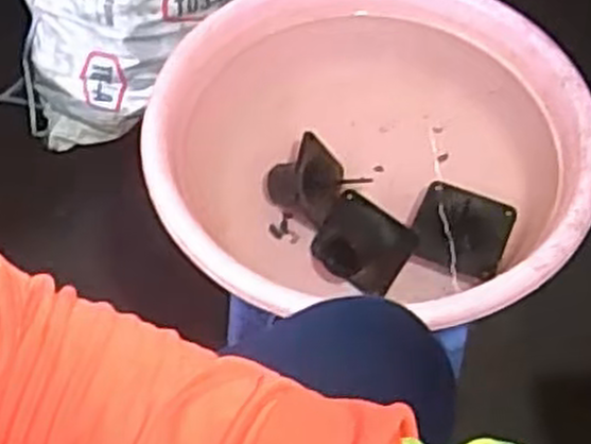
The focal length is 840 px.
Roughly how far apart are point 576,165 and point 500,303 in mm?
186

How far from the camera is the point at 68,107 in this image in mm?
1452

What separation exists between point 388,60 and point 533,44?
15.6 centimetres

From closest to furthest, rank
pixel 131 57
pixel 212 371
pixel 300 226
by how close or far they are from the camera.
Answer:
pixel 212 371, pixel 300 226, pixel 131 57

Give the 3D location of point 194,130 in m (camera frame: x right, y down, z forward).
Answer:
(-0.101, -0.092, 0.850)

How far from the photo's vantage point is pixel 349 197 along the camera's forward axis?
820 millimetres

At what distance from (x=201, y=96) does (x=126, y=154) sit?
64.0 cm

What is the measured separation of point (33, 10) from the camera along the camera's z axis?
134.9 cm

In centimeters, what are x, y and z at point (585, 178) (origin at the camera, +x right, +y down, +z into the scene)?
(26.7, -4.0, 76.9)

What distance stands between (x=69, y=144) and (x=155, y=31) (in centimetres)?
28.5

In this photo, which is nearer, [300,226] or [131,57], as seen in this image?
[300,226]

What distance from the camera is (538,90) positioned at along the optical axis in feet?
2.814

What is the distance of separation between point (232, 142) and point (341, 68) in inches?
6.34

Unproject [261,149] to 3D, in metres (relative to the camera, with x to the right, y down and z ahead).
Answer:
(-0.035, -0.075, 0.874)

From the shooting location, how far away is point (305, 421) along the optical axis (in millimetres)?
327

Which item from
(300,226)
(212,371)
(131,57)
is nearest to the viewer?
(212,371)

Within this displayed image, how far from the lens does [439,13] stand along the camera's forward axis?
920 millimetres

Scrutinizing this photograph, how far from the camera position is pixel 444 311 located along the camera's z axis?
2.280 feet

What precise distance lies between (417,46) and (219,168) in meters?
0.265

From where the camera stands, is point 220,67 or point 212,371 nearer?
point 212,371

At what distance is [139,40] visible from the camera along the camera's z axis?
133.5 centimetres

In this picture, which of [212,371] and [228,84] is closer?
[212,371]

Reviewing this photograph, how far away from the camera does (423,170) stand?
0.907 metres
